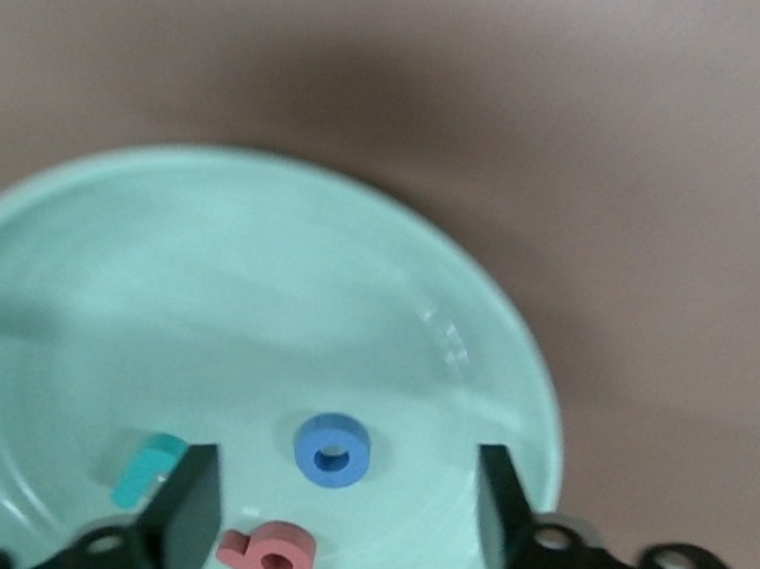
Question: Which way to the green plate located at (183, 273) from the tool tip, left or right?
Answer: left

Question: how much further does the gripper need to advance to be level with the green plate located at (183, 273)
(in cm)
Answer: 3.5 centimetres

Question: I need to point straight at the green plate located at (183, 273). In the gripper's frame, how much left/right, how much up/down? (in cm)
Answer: 5.1 centimetres left; 4.6 centimetres up

